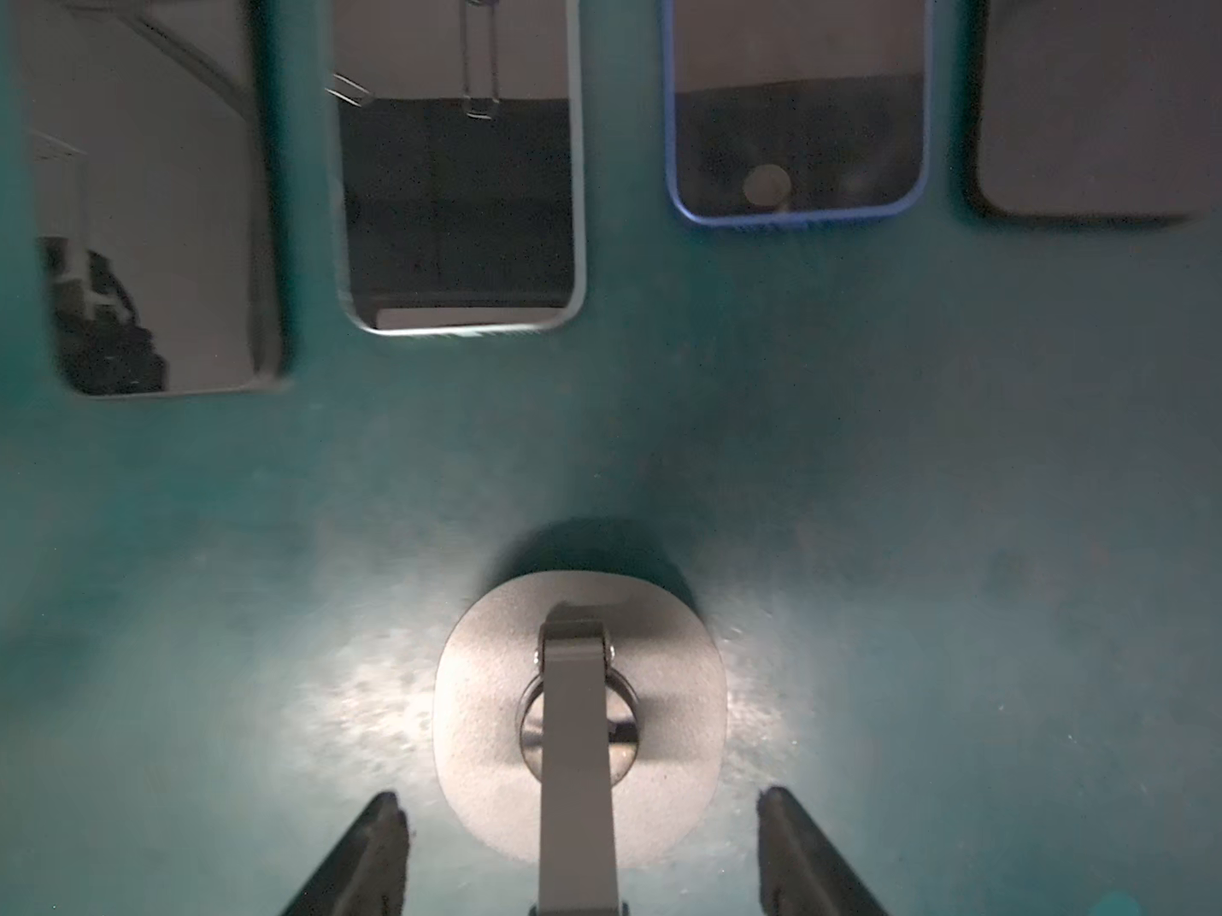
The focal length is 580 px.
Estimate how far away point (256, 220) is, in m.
0.174
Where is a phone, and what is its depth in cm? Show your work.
Pixel: (796, 91)
Endpoints: (666, 113), (928, 113)
Apparent size = 928 − 666 = 262 px
True size ≈ 7.3 cm
Depth = focal length × true size ÷ apparent size = 580 × 7.3 ÷ 262 = 16.2 cm
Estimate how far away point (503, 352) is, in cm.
17.7
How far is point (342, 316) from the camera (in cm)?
17.9
